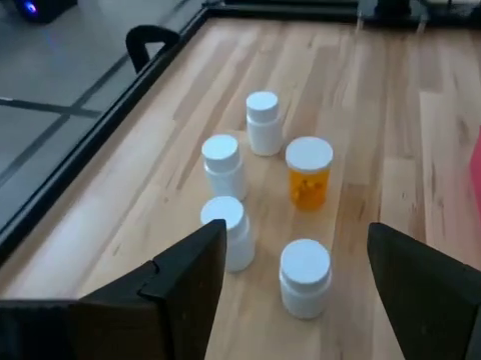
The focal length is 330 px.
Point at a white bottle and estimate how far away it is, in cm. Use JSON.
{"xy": [263, 104], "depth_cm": 35.5}
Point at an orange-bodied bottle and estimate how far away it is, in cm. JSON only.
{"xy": [309, 150], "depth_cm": 31.0}
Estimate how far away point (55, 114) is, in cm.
188.6
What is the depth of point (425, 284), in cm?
7.5
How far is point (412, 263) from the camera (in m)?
0.080
